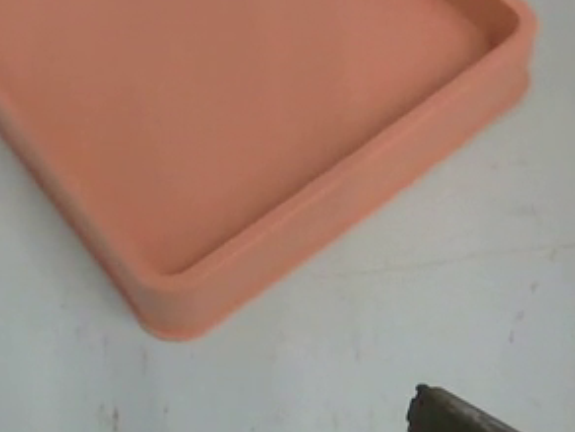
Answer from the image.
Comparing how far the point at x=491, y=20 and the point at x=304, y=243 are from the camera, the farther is the point at x=491, y=20.
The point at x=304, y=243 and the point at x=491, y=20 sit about 15.0 centimetres from each other.
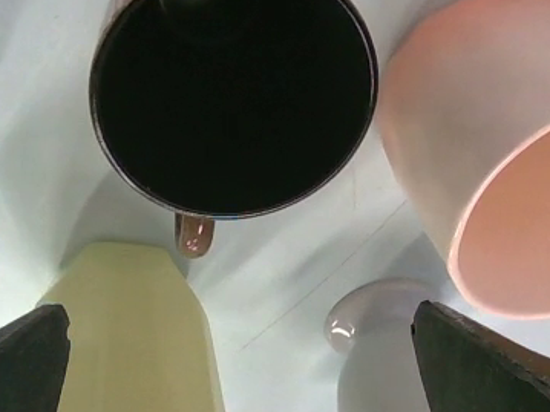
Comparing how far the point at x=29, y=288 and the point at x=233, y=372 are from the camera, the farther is the point at x=233, y=372.
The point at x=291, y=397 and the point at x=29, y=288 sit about 17.7 centimetres from each other.
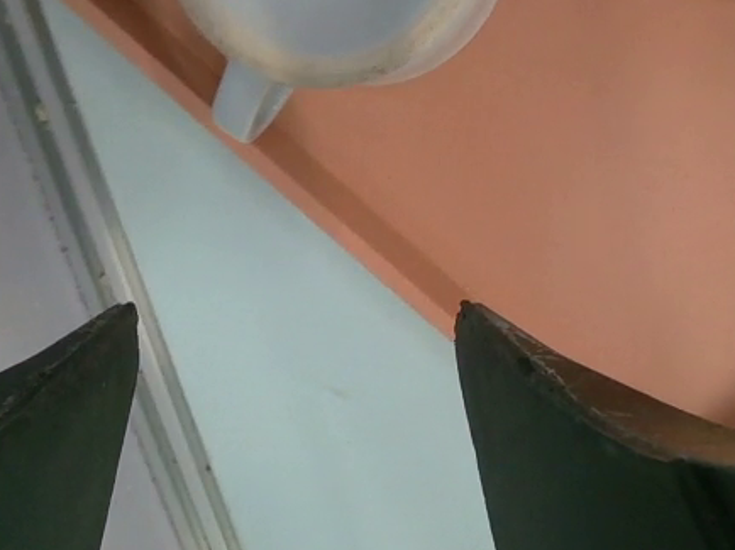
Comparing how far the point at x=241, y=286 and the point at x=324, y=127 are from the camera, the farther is the point at x=241, y=286.
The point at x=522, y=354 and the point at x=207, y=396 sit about 22.2 centimetres from each other.
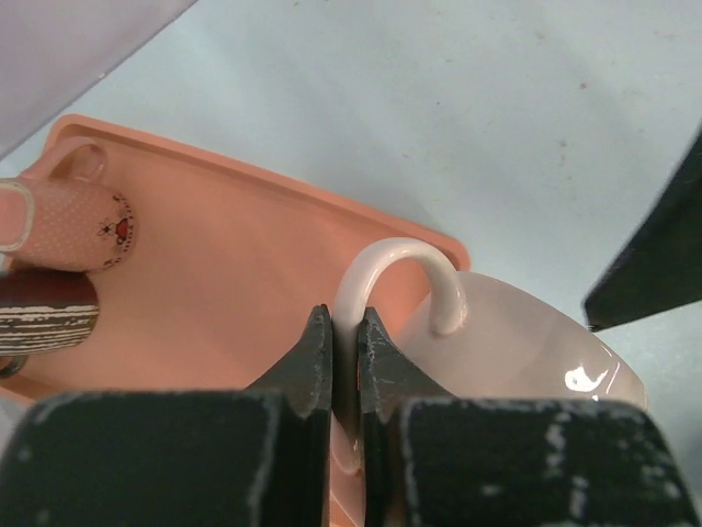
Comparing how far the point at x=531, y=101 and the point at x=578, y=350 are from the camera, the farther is the point at x=531, y=101.
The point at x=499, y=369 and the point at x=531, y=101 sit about 26.5 centimetres from each other.
